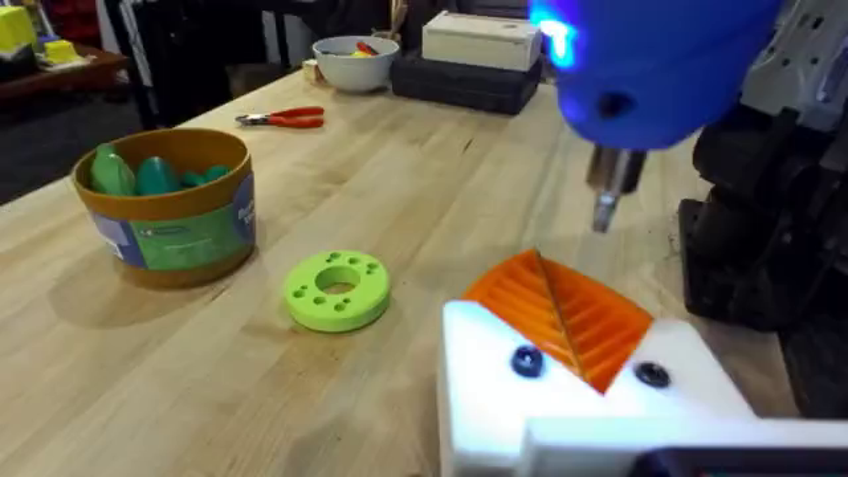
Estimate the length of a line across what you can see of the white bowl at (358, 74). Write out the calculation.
Actual size ≈ 12.2 cm
Opposite edges: (318, 64), (390, 64)
Size in the image = 390 - 318 = 72 px
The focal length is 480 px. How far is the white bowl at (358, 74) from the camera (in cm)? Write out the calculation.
Depth = focal length * actual size / size in the image = 480 * 12.2 / 72 = 81.3 cm
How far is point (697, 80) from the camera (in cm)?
8.3
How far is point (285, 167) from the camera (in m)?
0.623
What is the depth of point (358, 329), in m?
0.391
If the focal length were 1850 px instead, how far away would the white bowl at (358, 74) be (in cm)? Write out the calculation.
Depth = focal length * actual size / size in the image = 1850 * 12.2 / 72 = 313.5 cm
